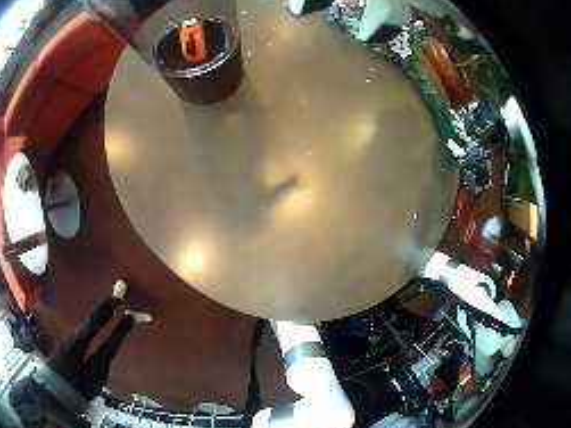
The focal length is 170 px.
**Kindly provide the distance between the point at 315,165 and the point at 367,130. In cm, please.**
13.0 cm

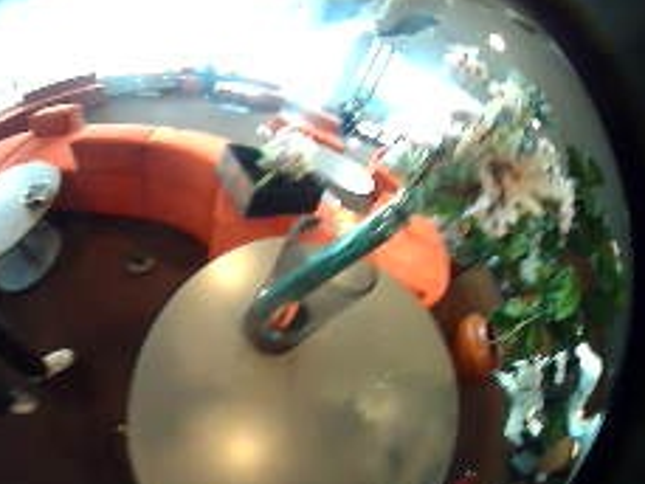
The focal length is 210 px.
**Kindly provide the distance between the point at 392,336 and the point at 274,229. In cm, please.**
60.5 cm

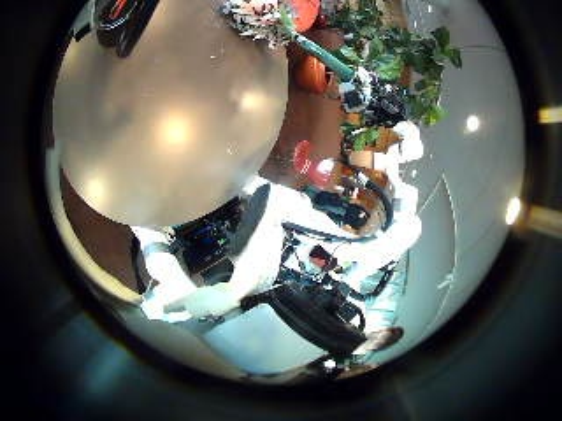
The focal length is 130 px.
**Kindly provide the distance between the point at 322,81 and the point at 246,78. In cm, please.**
157.2 cm

